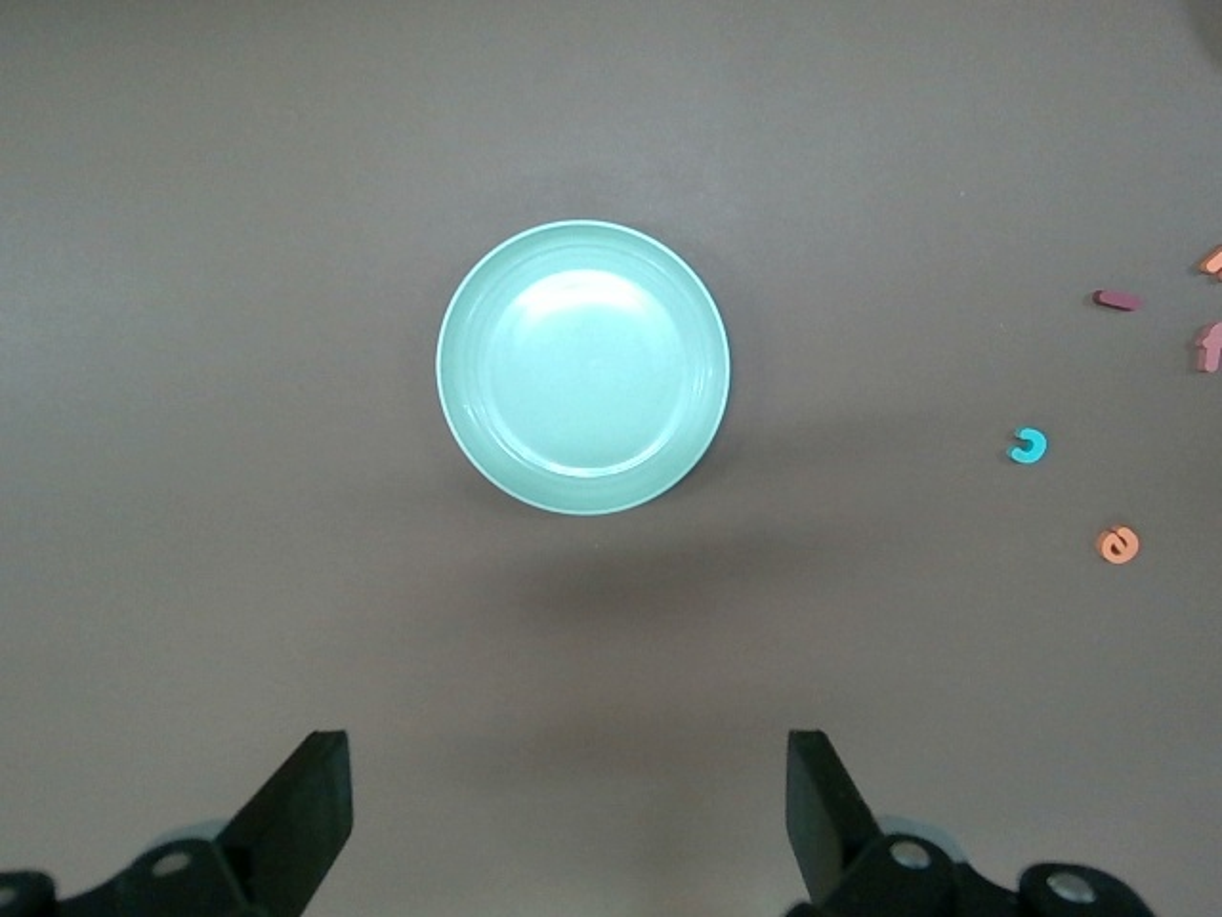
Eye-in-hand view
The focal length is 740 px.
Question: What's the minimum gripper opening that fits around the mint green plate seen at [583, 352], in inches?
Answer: Roughly 7.7 inches.

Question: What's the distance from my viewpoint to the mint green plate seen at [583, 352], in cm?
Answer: Roughly 51.1 centimeters.

